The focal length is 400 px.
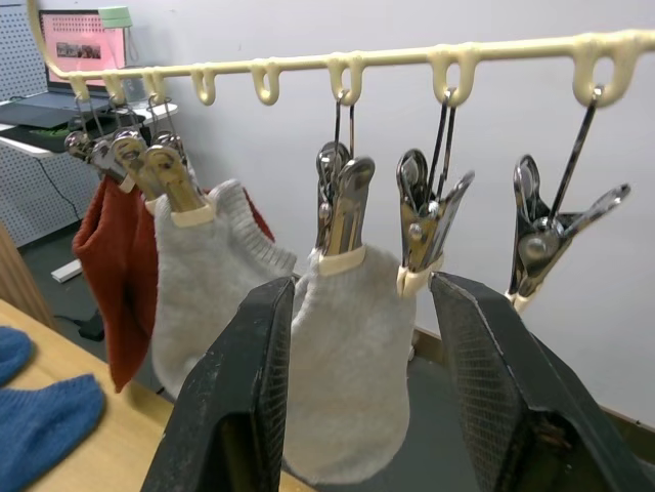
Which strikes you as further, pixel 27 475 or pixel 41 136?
pixel 41 136

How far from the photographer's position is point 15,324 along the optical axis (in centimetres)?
39.6

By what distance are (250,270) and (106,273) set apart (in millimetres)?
95

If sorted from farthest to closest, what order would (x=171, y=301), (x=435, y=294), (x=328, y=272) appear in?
(x=171, y=301)
(x=328, y=272)
(x=435, y=294)

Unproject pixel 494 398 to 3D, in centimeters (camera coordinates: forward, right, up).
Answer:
(6.7, 2.8, -2.6)

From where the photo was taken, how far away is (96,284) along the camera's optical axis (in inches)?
9.80

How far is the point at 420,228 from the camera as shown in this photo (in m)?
0.14

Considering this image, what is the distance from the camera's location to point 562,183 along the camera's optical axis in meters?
0.12

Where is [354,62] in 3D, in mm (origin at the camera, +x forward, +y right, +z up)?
(138, 9, 63)

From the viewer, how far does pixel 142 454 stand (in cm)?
29.2

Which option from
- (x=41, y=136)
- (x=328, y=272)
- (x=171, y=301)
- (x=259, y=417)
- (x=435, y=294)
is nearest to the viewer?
(x=259, y=417)

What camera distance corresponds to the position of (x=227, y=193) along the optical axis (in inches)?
9.15

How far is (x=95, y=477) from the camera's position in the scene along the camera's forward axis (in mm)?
277

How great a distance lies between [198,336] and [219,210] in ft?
0.29

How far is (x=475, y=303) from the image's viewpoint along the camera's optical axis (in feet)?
0.26

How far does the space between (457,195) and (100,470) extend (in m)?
0.31

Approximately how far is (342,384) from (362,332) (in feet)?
0.10

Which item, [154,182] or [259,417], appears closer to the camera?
[259,417]

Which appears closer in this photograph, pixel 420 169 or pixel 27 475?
pixel 420 169

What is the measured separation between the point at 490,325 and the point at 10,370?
0.42 meters

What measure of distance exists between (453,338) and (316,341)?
3.79 inches

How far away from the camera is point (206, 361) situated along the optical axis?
0.221 ft

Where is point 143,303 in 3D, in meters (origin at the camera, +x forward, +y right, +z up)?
(0.280, -0.131, -0.043)
